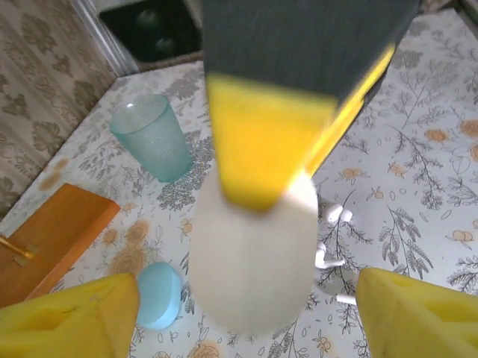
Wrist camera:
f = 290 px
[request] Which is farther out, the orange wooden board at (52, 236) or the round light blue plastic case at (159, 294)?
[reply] the orange wooden board
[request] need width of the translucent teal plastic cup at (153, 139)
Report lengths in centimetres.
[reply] approx. 6.7 cm
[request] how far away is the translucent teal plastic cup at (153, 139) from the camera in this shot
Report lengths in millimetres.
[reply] approx. 330 mm
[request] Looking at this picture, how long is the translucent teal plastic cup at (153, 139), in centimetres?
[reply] approx. 11.1 cm
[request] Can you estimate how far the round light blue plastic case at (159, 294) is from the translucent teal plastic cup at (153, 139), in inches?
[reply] approx. 6.6 in
